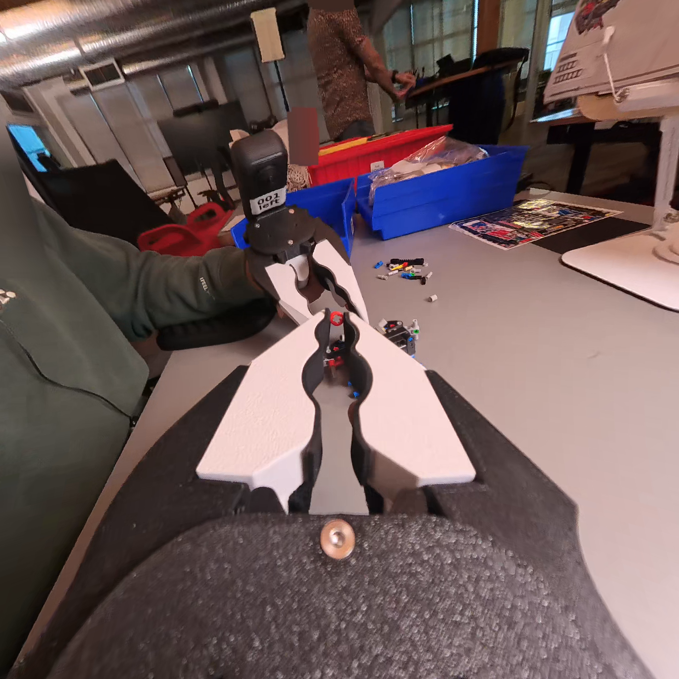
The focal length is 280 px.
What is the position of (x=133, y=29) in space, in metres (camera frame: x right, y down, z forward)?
(-2.746, -4.130, 3.791)

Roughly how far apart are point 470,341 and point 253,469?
276mm

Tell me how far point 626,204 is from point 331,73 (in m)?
2.149

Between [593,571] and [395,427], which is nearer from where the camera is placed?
[395,427]

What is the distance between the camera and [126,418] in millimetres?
295

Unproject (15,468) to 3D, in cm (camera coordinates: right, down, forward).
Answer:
(-22.2, 8.8, 19.5)

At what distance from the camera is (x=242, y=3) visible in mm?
3902

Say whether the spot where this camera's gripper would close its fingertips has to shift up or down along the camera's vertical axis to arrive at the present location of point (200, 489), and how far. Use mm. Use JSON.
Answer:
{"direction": "down", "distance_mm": 46}

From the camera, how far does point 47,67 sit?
3978 millimetres

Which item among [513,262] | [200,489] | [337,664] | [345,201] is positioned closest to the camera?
[337,664]

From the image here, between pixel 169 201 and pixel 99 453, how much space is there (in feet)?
17.181

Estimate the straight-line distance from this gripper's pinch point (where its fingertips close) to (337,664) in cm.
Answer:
12.9

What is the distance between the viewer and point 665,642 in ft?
0.389

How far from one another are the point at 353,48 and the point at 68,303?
2368mm

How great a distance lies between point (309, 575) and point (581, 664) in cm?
3.8

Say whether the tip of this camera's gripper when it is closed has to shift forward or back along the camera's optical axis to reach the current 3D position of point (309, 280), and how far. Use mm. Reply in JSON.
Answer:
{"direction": "forward", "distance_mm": 178}

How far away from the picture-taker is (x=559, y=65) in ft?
1.236

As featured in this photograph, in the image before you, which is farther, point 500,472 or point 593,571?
point 593,571

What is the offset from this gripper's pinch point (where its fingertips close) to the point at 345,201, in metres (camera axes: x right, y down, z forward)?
(0.011, -0.232, 0.356)

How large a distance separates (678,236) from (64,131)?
783.1cm

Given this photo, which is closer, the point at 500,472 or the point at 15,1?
the point at 500,472

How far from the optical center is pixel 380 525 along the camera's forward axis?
0.168 feet

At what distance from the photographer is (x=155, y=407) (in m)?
0.320

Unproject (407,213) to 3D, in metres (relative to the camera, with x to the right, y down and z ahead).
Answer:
(0.130, -0.242, 0.547)

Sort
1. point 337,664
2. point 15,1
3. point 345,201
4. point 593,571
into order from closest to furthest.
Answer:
1. point 337,664
2. point 593,571
3. point 345,201
4. point 15,1

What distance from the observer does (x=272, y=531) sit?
0.050 meters

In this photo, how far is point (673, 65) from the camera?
256mm
